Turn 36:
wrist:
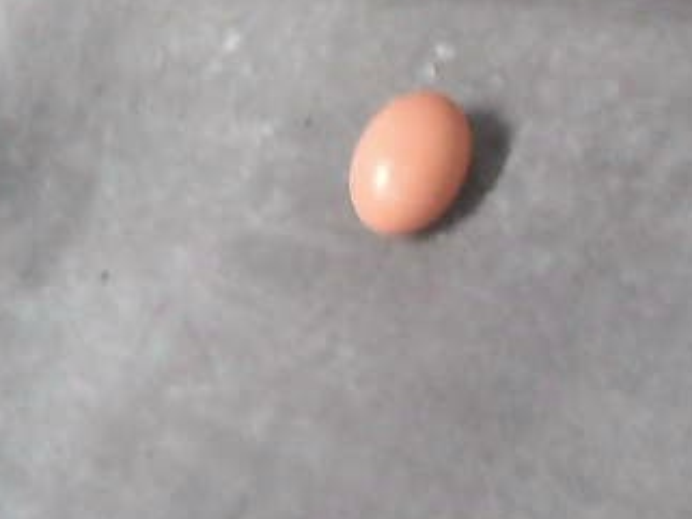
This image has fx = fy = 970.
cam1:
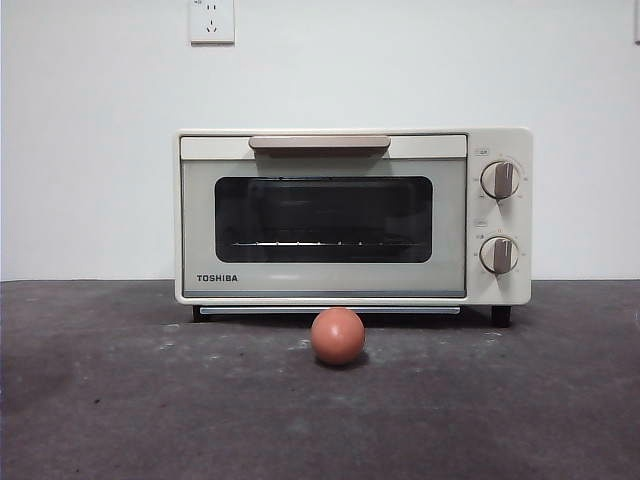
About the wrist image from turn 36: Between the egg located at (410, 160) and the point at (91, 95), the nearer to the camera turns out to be the egg located at (410, 160).
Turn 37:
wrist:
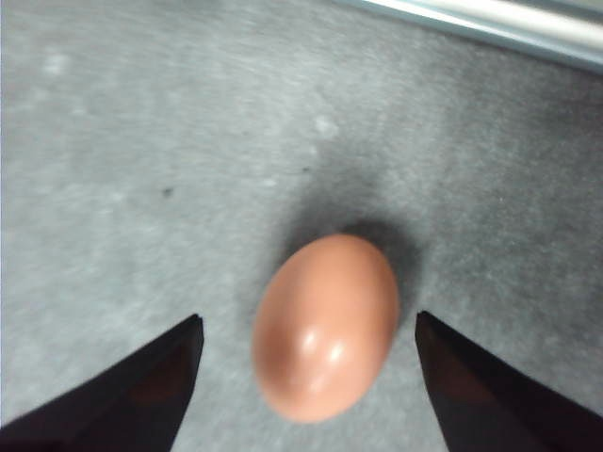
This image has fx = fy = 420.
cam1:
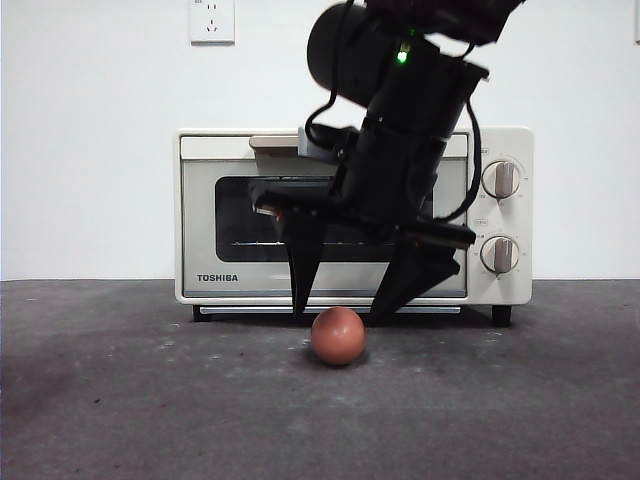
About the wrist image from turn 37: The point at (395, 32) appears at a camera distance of 16.4 cm.
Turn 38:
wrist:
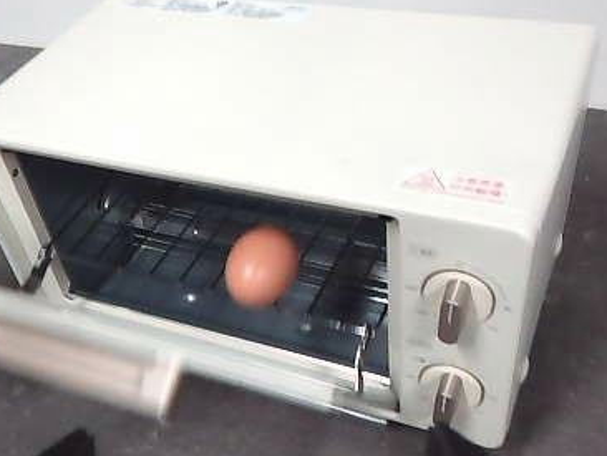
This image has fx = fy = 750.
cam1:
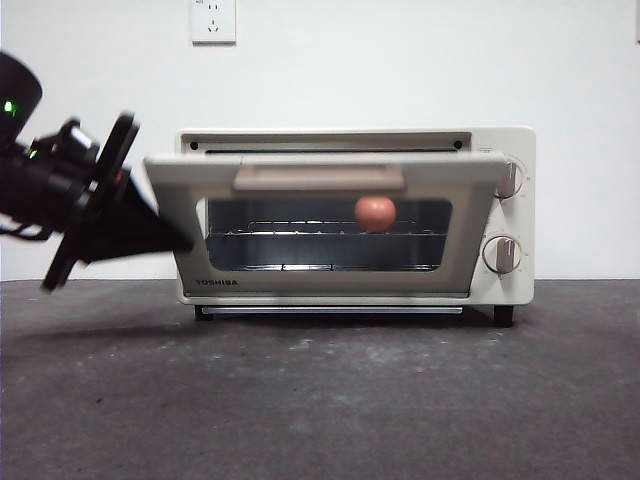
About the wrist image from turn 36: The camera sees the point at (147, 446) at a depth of 40.6 cm.
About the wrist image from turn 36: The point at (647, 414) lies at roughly 31.6 cm from the camera.
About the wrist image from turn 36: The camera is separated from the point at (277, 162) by 45.3 cm.
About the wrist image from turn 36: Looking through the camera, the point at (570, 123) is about 38.7 cm away.
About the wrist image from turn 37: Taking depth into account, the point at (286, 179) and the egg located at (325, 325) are 6.6 cm apart.
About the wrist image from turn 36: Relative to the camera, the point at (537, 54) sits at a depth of 41.2 cm.
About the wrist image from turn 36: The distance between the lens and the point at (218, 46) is 51.2 cm.
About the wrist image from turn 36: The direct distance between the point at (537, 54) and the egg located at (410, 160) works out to 8.5 cm.
